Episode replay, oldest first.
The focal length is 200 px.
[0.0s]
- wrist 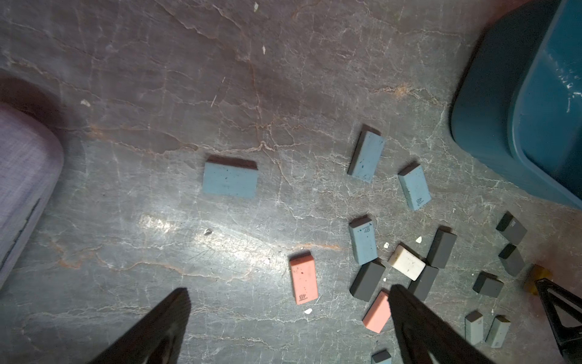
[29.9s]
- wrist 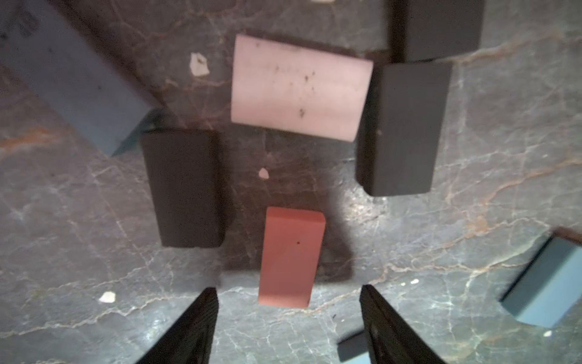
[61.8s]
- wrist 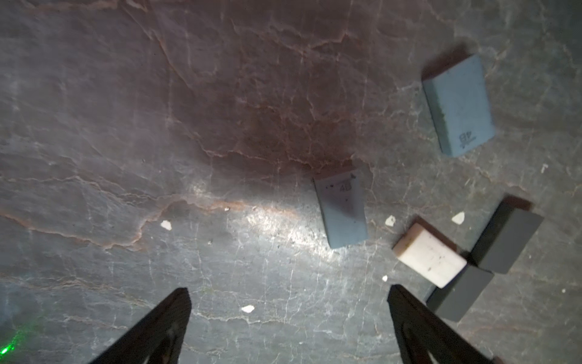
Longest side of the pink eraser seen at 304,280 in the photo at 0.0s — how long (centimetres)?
I'd say 5.0 centimetres.

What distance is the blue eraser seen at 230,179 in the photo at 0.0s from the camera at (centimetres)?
The depth is 17.4 centimetres.

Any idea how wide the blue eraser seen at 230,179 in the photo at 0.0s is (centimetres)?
It's about 3.2 centimetres across.

